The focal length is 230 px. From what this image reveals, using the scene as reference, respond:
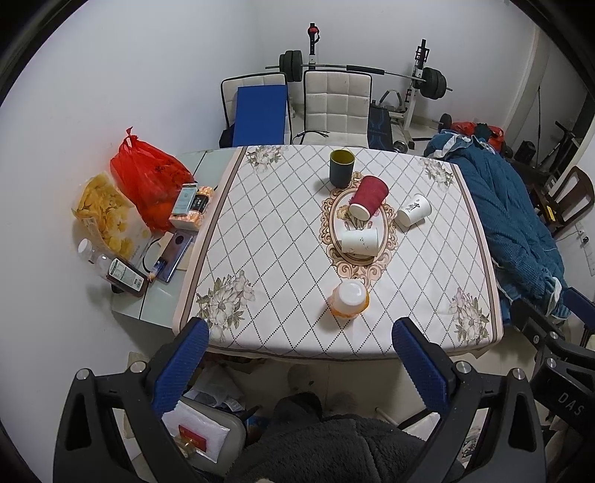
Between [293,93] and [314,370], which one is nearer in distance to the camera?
[314,370]

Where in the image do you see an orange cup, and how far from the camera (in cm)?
(349,299), 42.0 cm

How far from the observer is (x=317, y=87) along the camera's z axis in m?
1.07

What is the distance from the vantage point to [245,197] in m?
0.67

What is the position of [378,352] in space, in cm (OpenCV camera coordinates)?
(17.5, 22.1, 44.6)

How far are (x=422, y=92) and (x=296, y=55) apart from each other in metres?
1.18

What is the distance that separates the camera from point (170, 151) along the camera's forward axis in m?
0.79

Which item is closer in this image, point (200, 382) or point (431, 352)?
point (431, 352)

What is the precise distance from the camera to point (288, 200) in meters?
0.66

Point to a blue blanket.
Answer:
(510, 222)

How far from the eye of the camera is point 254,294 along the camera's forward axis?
0.53 m

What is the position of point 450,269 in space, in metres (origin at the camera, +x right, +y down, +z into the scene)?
(0.417, 0.049, 0.524)

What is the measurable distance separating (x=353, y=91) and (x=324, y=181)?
844mm

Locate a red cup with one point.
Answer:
(367, 196)

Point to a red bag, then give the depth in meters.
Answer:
[145, 174], 0.527 meters

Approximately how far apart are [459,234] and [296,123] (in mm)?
1993

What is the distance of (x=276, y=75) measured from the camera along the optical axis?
39.75 inches

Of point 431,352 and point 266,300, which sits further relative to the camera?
point 266,300

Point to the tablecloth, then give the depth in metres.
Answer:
(282, 268), 0.555 metres

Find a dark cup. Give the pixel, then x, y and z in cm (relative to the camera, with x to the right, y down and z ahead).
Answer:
(341, 168), at (11.9, -22.9, 58.9)

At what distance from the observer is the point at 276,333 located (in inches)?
18.82

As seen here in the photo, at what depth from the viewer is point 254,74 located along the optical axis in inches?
40.53

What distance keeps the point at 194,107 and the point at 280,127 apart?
19.01 inches
